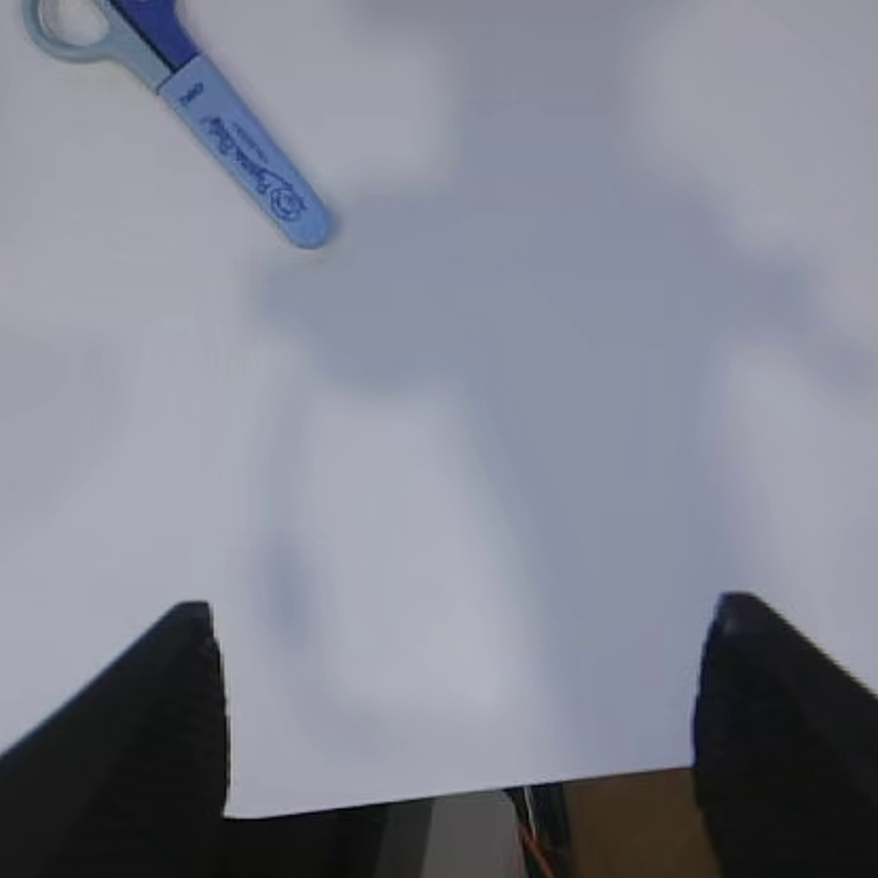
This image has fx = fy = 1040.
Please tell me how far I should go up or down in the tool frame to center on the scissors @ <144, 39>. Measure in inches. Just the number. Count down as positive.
-1.7
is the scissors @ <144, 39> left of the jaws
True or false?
true
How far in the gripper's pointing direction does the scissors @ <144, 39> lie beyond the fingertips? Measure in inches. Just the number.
9.7
